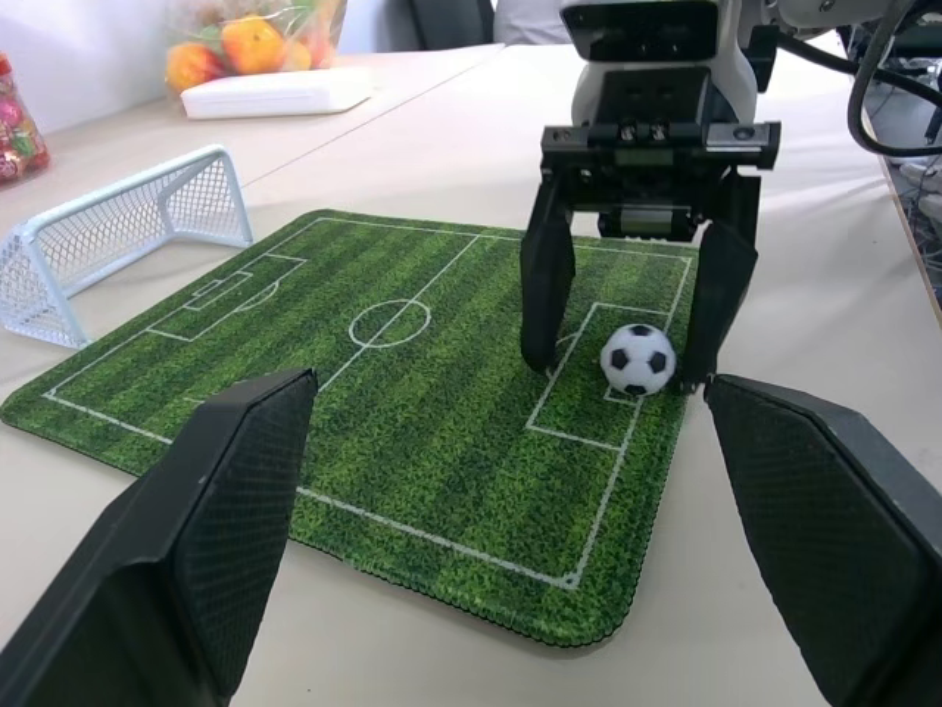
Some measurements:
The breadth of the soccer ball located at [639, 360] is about 2.3 cm.
